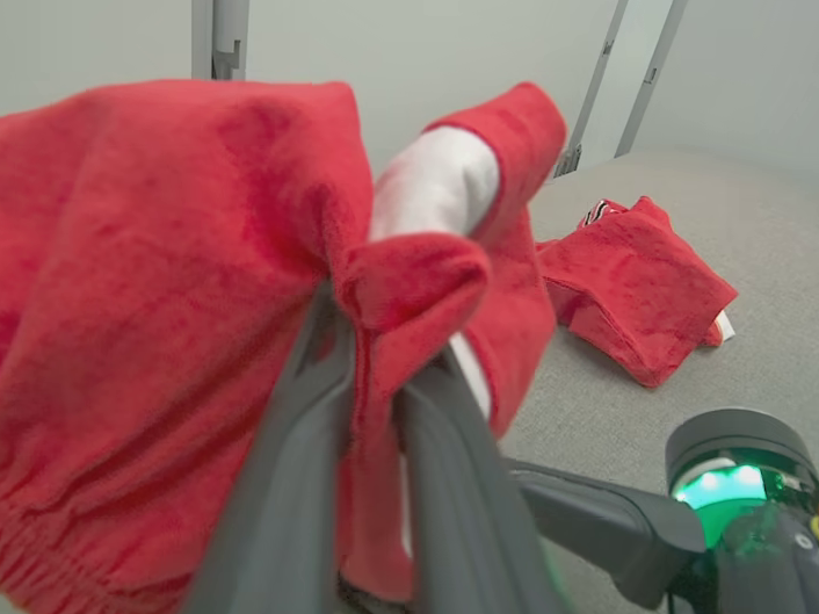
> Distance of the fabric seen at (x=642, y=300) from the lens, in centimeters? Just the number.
44.5
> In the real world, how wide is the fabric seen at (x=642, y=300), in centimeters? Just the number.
13.2
